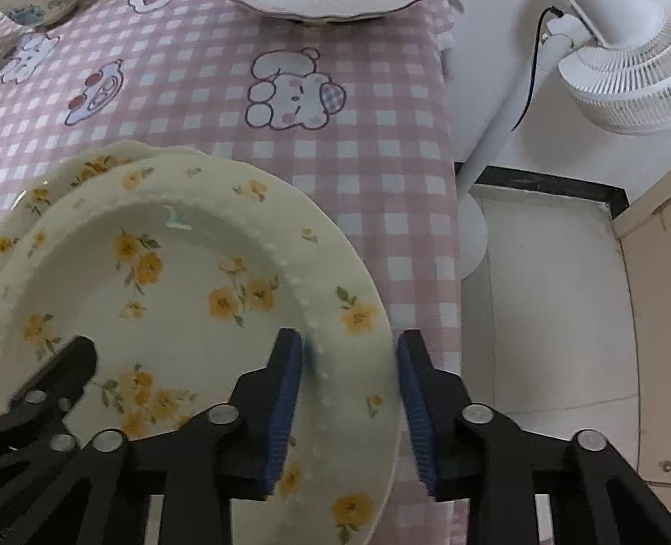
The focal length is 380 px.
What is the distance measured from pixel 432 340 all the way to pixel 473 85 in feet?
2.252

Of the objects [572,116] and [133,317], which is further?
[572,116]

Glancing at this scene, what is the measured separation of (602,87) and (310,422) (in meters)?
0.482

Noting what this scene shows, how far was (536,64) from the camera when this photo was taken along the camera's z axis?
422 millimetres

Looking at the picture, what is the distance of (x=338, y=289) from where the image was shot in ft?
0.390

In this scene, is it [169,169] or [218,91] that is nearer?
[169,169]

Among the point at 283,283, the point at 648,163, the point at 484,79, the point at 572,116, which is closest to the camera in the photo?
the point at 283,283

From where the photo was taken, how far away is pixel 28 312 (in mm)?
139

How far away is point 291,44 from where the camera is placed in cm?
24.1

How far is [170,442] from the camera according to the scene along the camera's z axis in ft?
0.227

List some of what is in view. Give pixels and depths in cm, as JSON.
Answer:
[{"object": "top plate", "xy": [177, 309], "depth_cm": 14.7}, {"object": "white fan", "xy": [637, 28], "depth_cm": 27.7}]

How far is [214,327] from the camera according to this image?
14.1 centimetres

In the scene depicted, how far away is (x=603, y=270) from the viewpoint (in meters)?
0.959

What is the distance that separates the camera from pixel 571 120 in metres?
0.724

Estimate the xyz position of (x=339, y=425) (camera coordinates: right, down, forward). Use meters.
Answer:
(0.001, 0.043, 0.102)

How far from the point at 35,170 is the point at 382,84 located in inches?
9.99

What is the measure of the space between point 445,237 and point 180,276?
130 mm

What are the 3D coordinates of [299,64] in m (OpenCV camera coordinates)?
(-0.025, -0.141, 0.233)
